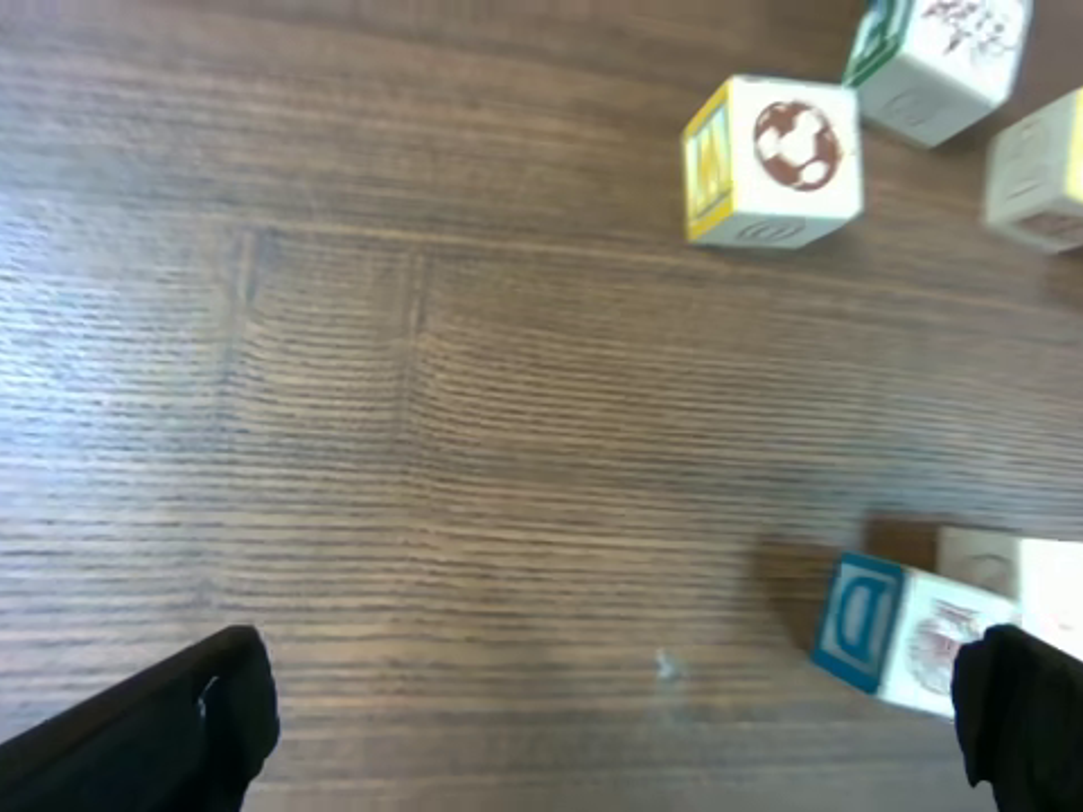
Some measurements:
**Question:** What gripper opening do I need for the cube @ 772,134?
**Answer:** approx. 4.1 centimeters

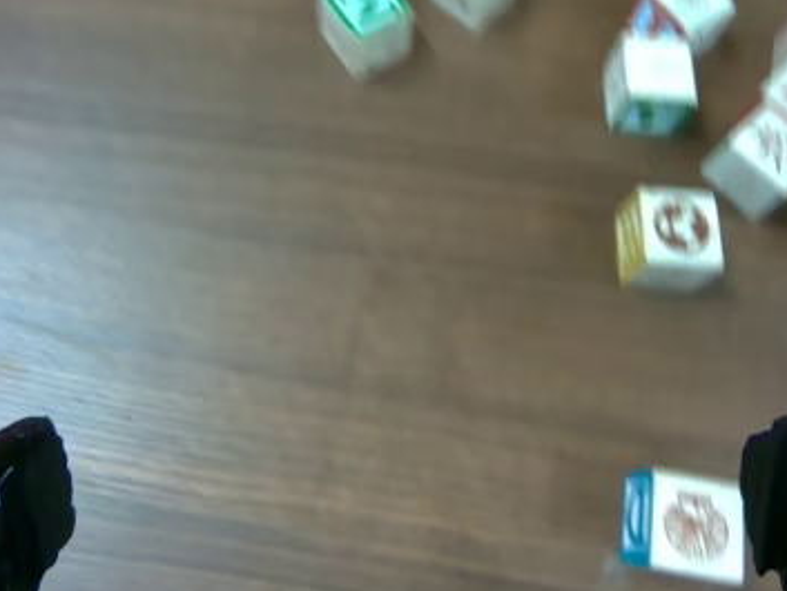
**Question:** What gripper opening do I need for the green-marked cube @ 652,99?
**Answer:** approx. 3.7 centimeters

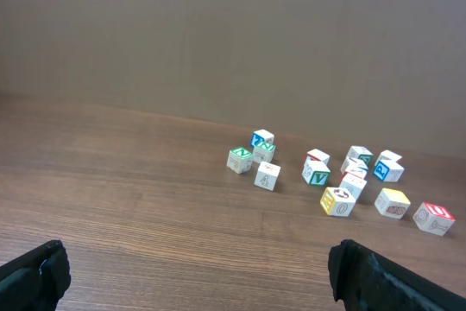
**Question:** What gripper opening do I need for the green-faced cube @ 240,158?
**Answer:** approx. 3.9 centimeters

